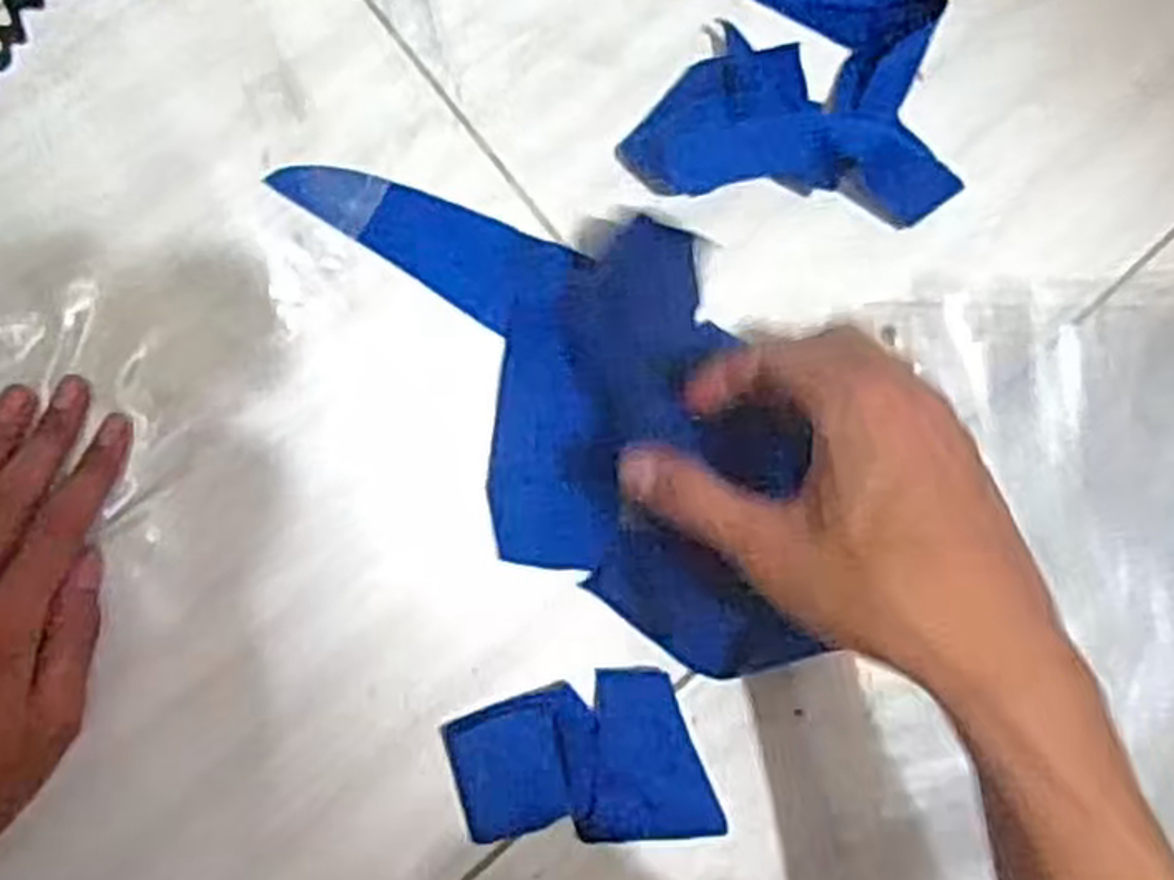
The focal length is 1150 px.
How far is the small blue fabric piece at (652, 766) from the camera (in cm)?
48.4
